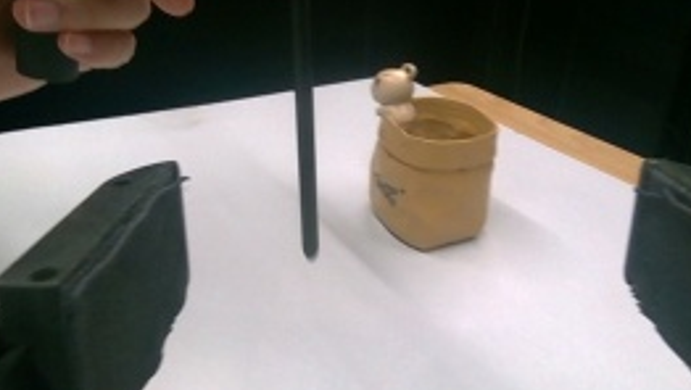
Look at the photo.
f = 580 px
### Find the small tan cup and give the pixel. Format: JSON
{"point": [433, 167]}

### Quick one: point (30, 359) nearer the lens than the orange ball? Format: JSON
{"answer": null}

